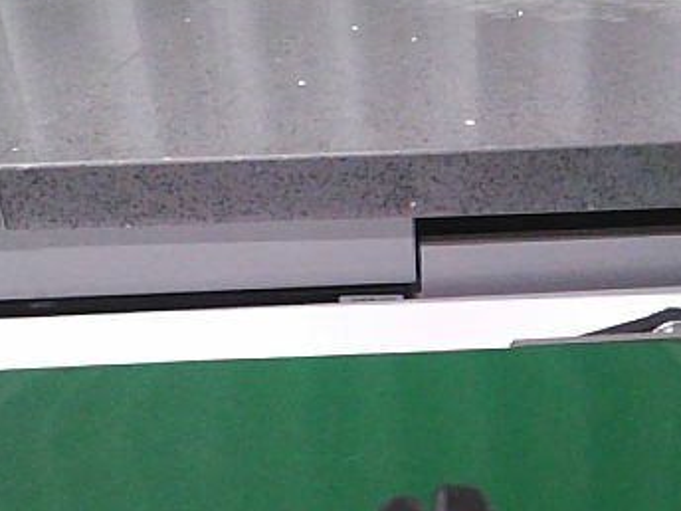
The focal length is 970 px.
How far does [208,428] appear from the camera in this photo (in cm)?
34.9

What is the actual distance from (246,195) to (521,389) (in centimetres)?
22.1

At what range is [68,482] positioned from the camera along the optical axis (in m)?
0.329

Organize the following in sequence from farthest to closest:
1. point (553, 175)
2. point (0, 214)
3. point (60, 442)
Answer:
1. point (0, 214)
2. point (553, 175)
3. point (60, 442)

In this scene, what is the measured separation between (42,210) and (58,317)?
84mm

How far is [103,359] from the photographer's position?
1.779 ft

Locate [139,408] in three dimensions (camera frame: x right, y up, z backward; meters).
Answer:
(-0.074, -0.057, -0.366)

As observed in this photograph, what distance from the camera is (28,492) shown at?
0.327 m

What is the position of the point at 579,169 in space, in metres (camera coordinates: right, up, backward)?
(0.123, 0.045, -0.496)

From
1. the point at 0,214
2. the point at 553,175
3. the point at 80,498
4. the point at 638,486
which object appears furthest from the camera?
the point at 0,214

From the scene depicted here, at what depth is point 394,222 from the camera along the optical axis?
1.736 ft

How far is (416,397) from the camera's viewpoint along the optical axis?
35.0 centimetres

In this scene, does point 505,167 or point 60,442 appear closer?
point 60,442

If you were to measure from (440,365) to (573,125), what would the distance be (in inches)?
8.19

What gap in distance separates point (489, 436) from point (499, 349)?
5.6 cm

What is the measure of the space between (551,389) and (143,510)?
0.146 meters

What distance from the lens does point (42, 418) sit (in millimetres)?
368

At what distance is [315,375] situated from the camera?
372 mm

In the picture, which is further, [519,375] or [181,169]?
[181,169]

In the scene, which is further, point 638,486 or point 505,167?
point 505,167

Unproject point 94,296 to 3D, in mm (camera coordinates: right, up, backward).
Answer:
(-140, -24, -574)

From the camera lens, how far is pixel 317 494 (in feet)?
1.007

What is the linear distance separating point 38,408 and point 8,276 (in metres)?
0.212
